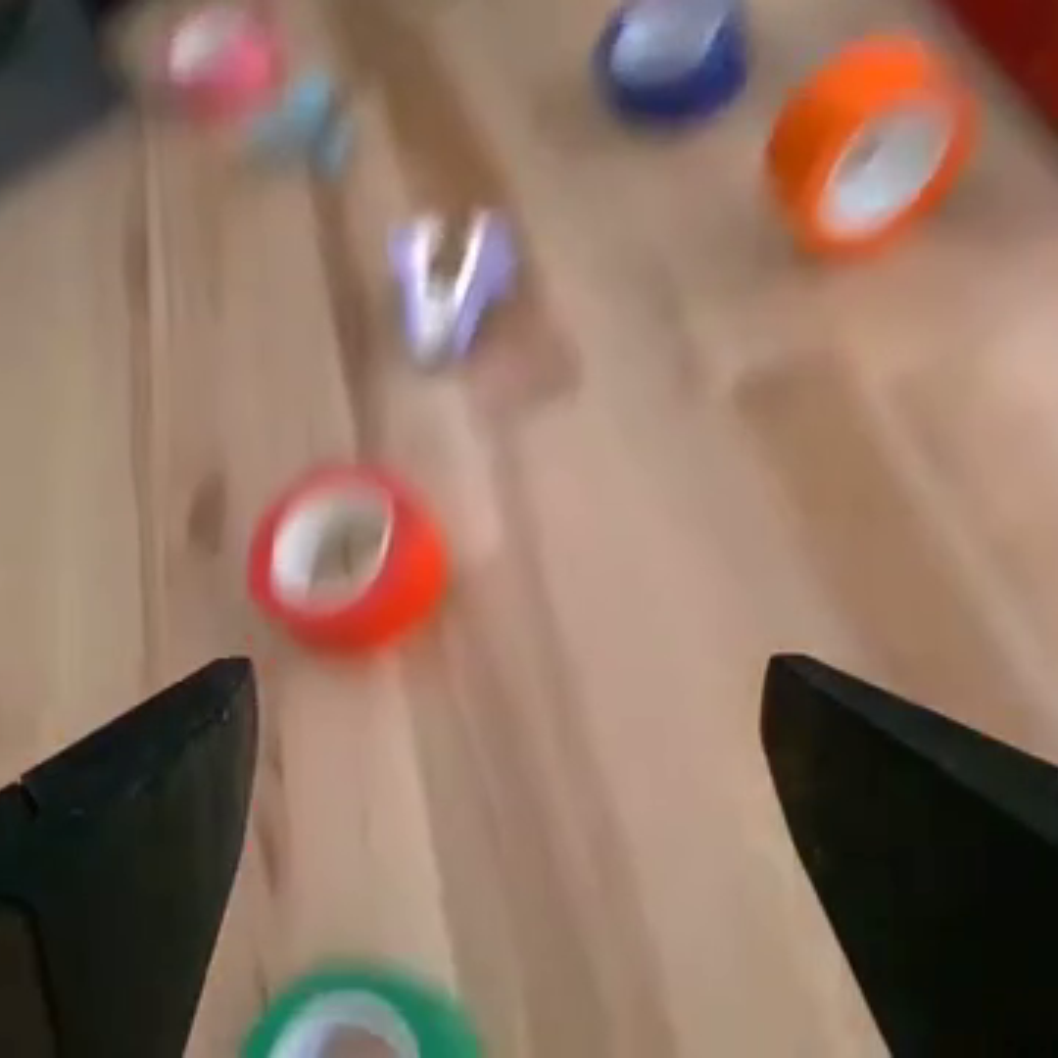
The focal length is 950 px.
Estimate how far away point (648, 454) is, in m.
0.321
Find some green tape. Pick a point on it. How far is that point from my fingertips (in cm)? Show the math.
Where the fingertips would meet: pixel (523, 695), depth ≈ 10.9 cm
Green tape: pixel (374, 1000), depth ≈ 24.1 cm
Forward = object depth - fingertip depth = 24.1 - 10.9 = 13.2 cm
Right of the fingertips ≈ -2.5 cm
Down from the fingertips ≈ 10.1 cm
Distance = √(forward² + right² + down²) = √(13.2² + (-2.5)² + 10.1²) = 16.8 cm
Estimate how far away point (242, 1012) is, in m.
0.275
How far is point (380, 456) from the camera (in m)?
0.361
